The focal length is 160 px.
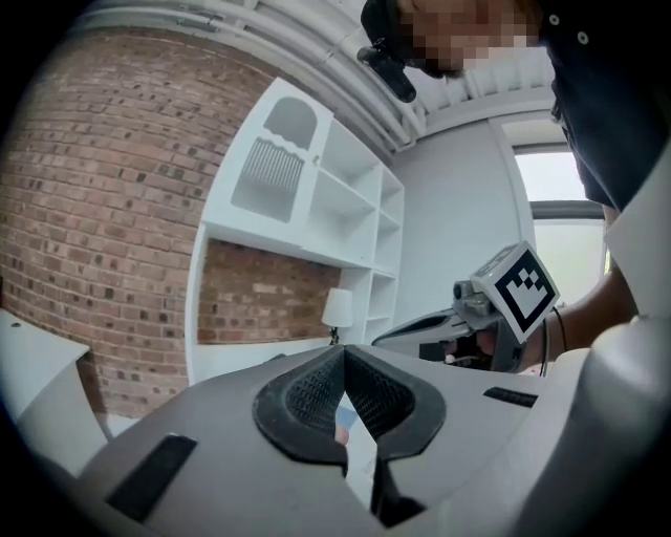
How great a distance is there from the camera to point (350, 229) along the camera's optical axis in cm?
91.8

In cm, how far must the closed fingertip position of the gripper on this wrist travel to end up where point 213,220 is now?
42.3

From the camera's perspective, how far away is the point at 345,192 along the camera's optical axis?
27.52 inches

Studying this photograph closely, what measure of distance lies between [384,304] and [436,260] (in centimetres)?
50.7

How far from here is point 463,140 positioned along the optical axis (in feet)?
3.104

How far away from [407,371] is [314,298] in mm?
883

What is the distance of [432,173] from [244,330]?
175.5 cm

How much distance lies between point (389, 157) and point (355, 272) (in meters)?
1.454

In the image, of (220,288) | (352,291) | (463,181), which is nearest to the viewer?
(220,288)

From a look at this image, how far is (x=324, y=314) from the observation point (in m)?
0.758

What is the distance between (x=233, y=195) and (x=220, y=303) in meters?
0.482

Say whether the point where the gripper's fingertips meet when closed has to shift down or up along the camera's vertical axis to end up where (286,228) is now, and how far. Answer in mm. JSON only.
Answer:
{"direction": "up", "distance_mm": 173}

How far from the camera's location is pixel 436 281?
40.15 inches

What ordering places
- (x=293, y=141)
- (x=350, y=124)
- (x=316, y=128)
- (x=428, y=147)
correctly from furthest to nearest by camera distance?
(x=428, y=147), (x=350, y=124), (x=316, y=128), (x=293, y=141)

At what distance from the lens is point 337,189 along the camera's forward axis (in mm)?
677

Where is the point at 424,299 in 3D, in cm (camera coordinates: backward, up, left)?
(-105.9, -23.4, -61.2)

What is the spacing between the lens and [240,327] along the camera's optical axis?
644 millimetres

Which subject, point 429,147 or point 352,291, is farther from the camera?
point 429,147

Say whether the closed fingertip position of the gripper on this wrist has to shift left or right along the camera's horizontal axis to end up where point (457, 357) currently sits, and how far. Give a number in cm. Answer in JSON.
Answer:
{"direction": "right", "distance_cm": 10.5}

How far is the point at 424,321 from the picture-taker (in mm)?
174

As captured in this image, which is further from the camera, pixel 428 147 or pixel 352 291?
pixel 428 147

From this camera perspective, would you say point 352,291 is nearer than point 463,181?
Yes

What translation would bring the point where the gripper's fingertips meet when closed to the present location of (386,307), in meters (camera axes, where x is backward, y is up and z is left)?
(-0.871, -0.208, -0.293)

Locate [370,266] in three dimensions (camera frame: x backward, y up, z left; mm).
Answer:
(-782, 2, -155)

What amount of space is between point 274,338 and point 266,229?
0.599m

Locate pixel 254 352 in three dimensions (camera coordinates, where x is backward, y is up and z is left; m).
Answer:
(-0.604, -0.381, 0.378)

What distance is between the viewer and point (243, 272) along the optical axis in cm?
65.8
